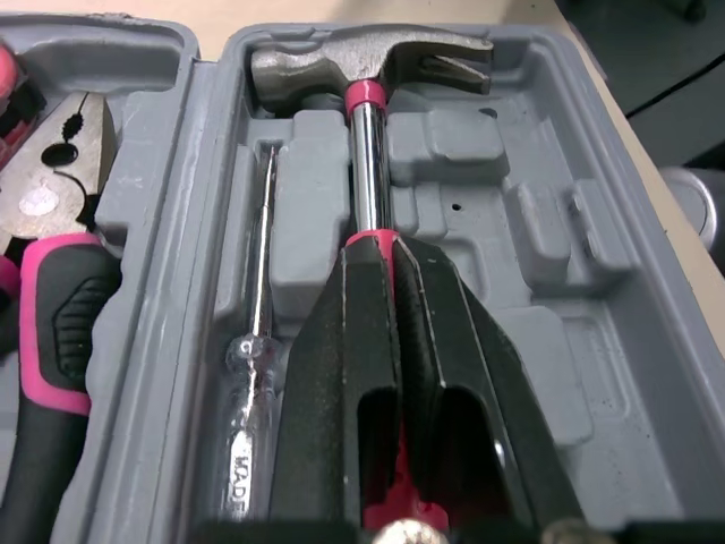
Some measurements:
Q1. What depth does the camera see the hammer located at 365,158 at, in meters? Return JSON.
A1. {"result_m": 0.119}

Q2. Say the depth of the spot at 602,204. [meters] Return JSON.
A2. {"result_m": 0.118}

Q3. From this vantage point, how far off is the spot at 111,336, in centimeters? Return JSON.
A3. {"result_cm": 8.7}

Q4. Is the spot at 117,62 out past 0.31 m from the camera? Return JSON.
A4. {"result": false}

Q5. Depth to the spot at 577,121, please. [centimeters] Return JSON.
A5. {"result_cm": 13.4}

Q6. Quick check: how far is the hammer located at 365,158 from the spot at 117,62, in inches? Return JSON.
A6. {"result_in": 3.7}

